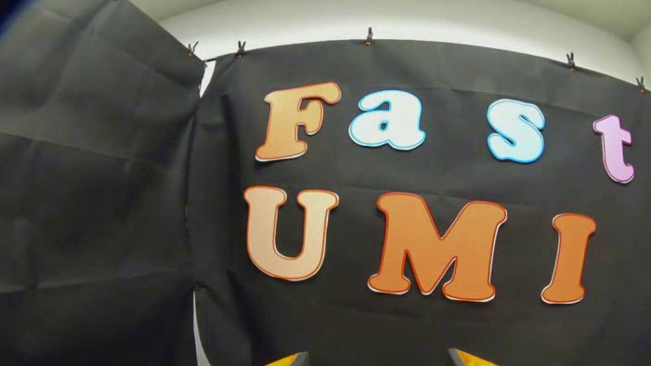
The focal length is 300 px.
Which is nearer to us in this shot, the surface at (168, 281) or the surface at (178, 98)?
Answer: the surface at (168, 281)
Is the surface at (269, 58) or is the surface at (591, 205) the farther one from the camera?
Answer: The more distant is the surface at (269, 58).
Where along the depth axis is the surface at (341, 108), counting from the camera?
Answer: Maybe 95.5 centimeters.
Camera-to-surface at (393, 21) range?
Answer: Around 101.4 centimeters.
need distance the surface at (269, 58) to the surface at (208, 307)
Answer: Around 113.4 centimeters, point to point.
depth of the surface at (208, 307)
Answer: Roughly 101.4 centimeters.
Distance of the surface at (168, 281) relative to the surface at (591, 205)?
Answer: Close to 142.7 centimeters.
